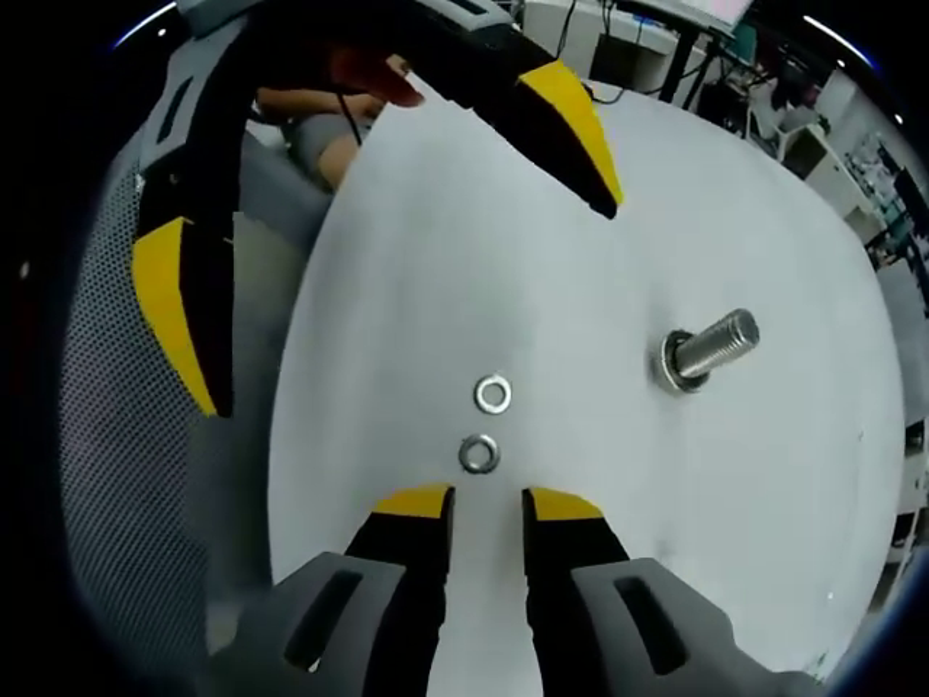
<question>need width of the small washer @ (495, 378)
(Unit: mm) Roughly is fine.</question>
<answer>18</answer>
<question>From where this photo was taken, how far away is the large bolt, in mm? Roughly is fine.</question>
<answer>125</answer>
